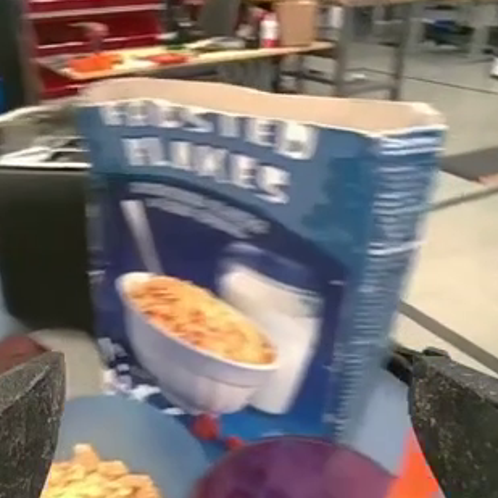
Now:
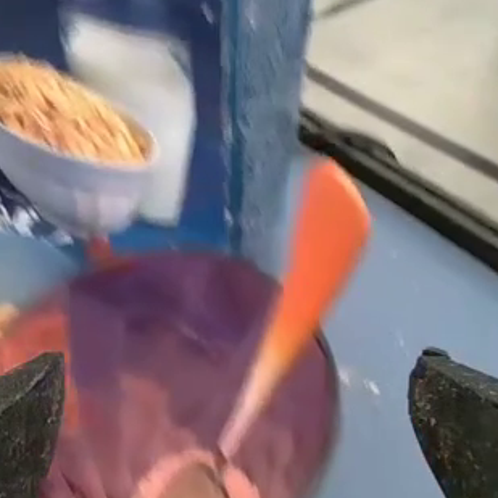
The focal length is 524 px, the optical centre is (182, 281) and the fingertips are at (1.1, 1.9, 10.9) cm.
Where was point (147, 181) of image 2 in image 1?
[265, 378]
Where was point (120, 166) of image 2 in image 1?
[244, 364]
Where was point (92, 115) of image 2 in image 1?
[231, 326]
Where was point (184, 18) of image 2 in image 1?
[319, 282]
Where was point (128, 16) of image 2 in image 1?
[274, 272]
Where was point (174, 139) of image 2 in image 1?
[294, 353]
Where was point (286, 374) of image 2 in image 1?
out of view
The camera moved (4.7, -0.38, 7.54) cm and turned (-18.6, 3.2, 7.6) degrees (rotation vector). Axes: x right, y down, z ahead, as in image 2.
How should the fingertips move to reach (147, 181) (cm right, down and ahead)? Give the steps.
Match in image 1: (265, 378)
Lens distortion: small
Corrected for the turn = (265, 378) rotated by (18.6, -3.2, -7.6) degrees = (235, 197)
Disparity in x = 235 - 147 = 88 px
Pixels from centre = 235 - 182 = 53 px
Depth = (focal length * move right - pixels from centre * move ahead) / disparity = (524 * 4.7 - 53 * 7.54) / 88 = (2462.8 - 399.62) / 88 = 2063.18 / 88 = 23.4 cm
Right of the camera = (x - centre x) * depth / focal length = (147 - 182) * 23.4 / 524 = -1.6 cm
Down from the camera = (y - centre y) * depth / focal length = (181 - 281) * 23.4 / 524 = -4.5 cm
Offset = (right, down, depth) - fingertips = (-1.6, -4.5, 23.4) - (1.1, 1.9, 10.9) = (-2.7, -6.4, 12.5) cm
Would the fingertips close on that exact spot? no
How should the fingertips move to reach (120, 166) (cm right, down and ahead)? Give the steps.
Match in image 1: (244, 364)
Lens distortion: small
Corrected for the turn = (244, 364) rotated by (18.6, -3.2, -7.6) degrees = (214, 186)
Disparity in x = 214 - 120 = 94 px
Pixels from centre = 214 - 182 = 32 px
Depth = (focal length * move right - pixels from centre * move ahead) / disparity = (524 * 4.7 - 32 * 7.54) / 94 = (2462.8 - 241.28) / 94 = 2221.52 / 94 = 23.6 cm
Right of the camera = (x - centre x) * depth / focal length = (120 - 182) * 23.6 / 524 = -2.8 cm
Down from the camera = (y - centre y) * depth / focal length = (166 - 281) * 23.6 / 524 = -5.2 cm
Offset = (right, down, depth) - fingertips = (-2.8, -5.2, 23.6) - (1.1, 1.9, 10.9) = (-3.9, -7.1, 12.7) cm
Would the fingertips close on that exact spot? no
